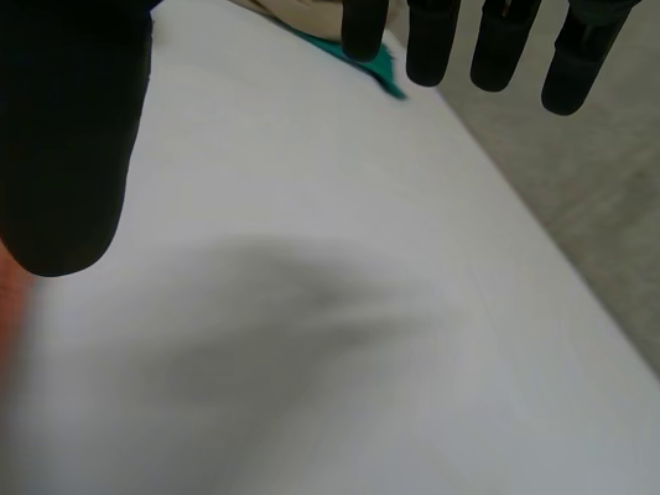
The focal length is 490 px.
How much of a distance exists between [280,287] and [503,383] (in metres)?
0.17

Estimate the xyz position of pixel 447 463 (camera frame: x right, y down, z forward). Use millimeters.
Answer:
(62, 114, 258)

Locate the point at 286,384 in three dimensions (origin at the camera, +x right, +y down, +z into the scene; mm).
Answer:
(-20, 64, 232)

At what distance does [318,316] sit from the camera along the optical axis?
0.893 ft

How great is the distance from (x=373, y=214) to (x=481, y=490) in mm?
194

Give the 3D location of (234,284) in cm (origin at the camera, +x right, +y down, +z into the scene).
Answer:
(-4.9, 1.9, 25.2)

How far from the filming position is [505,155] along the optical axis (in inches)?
24.67

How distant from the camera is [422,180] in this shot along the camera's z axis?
45.5 centimetres

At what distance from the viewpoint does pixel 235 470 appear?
7.68 inches

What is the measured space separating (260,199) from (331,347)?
3.97 inches

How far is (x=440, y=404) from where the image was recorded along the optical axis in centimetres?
28.3

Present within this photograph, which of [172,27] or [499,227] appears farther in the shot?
[499,227]

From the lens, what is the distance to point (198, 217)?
0.27 m

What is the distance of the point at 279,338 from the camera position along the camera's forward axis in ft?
0.81

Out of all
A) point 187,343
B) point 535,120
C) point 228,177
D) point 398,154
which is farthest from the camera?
point 535,120

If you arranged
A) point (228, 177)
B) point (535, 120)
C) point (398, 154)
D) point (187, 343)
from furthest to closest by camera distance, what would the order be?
point (535, 120) → point (398, 154) → point (228, 177) → point (187, 343)

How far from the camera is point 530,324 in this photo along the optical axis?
0.40 meters

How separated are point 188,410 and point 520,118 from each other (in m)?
0.56

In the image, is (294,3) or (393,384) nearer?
(393,384)

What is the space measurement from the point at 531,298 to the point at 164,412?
339 mm

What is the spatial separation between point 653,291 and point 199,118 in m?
0.48

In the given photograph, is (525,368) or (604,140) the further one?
(604,140)

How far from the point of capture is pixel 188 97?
1.059ft
